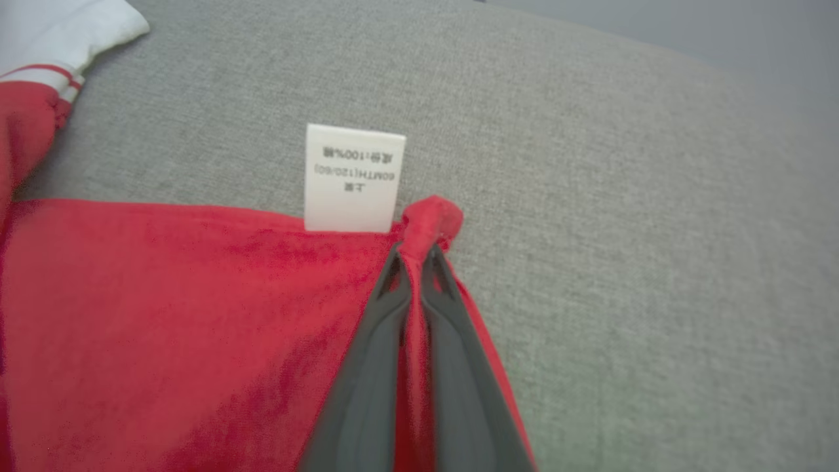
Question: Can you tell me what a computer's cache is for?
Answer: It keeps frequently used data close at hand so it can be reached faster.

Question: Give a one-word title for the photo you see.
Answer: Laundry

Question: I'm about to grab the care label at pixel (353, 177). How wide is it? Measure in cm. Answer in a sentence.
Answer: Side to side, the width of the care label at pixel (353, 177) is about 2.5 cm.

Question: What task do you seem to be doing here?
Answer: I seem to be gripping a red garment by its edge, perhaps to fold or straighten it.

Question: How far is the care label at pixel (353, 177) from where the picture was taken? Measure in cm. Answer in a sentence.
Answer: The care label at pixel (353, 177) lies at roughly 8.6 cm from the camera.

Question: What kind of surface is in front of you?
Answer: A plain grey, fabric-like surface

